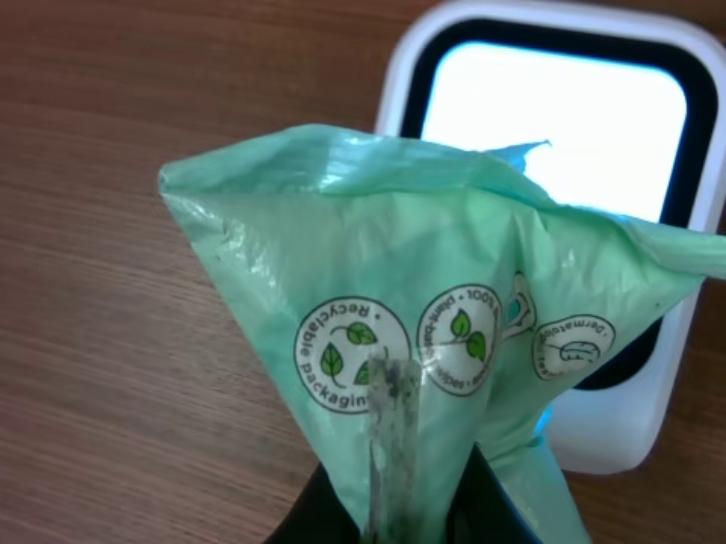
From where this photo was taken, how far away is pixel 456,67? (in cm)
12.8 cm
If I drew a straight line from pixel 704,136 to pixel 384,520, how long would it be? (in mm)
112 mm
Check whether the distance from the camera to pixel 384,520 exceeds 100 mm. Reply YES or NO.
NO
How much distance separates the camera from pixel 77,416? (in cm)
22.0 cm
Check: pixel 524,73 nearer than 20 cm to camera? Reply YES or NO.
YES
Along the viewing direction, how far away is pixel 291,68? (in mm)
248 mm
